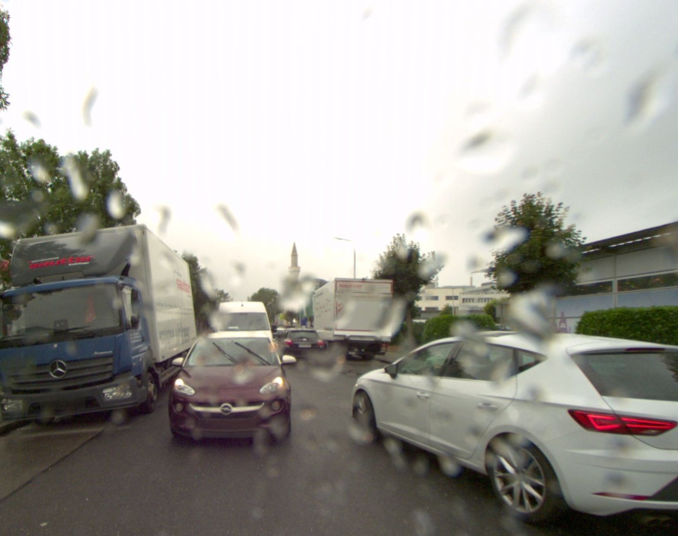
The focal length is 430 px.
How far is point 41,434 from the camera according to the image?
582 cm

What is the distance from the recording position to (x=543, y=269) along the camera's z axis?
17681mm

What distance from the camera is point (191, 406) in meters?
5.12

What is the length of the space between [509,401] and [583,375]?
0.52m

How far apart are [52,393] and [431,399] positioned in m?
5.43

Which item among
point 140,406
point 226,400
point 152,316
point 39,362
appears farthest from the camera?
point 152,316

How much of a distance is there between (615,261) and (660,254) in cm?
212

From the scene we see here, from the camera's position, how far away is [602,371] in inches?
136

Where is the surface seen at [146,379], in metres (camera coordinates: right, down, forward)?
(-3.75, 2.12, 7.61)

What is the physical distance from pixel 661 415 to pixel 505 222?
16633 millimetres

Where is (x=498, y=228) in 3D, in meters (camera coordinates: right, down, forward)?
(5.78, -1.38, 18.95)

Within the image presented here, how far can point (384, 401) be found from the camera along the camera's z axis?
5.23 metres

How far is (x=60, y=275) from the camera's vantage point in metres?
6.33

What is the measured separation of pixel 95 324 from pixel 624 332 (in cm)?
1313

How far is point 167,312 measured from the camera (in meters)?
9.12

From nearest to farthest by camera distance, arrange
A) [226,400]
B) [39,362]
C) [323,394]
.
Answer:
1. [226,400]
2. [39,362]
3. [323,394]

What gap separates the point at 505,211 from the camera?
62.7 ft

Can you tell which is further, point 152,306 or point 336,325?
point 336,325

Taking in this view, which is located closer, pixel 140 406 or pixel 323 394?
pixel 140 406

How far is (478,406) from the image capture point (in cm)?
396

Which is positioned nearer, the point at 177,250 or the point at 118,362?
the point at 118,362

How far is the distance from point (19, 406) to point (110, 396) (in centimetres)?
149

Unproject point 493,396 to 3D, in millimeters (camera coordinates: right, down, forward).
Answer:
(1235, 1097, 3901)
